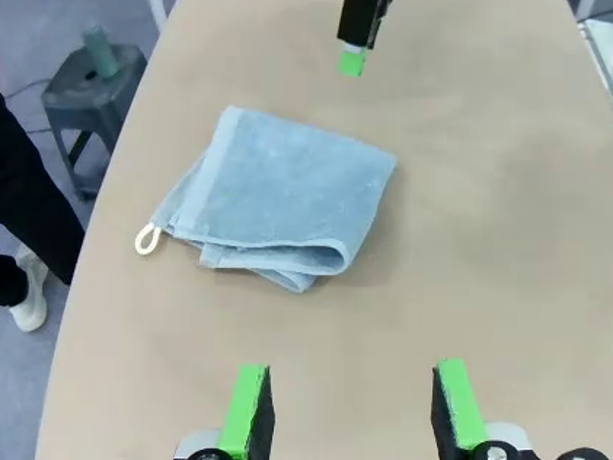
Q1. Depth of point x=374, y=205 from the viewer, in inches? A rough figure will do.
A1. 20 inches

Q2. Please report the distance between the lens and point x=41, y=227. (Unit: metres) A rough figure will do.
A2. 1.08 metres

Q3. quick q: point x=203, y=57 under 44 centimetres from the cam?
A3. no

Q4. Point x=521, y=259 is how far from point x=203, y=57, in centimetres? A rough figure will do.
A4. 46 centimetres

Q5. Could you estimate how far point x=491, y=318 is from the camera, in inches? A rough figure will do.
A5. 18 inches

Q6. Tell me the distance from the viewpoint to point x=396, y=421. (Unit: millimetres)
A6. 408 millimetres

